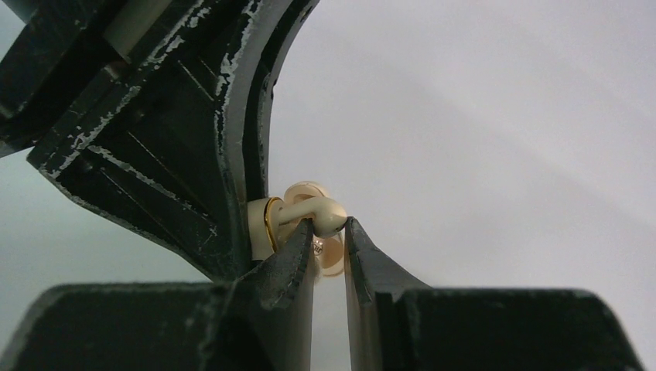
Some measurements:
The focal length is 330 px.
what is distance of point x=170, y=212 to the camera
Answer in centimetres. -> 12.6 centimetres
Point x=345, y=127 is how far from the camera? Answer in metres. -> 0.621 metres
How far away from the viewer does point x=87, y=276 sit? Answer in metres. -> 0.397 metres
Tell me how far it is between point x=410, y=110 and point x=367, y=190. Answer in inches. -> 6.3 inches
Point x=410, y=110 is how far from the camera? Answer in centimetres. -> 57.9 centimetres
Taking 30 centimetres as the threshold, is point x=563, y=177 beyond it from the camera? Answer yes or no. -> yes
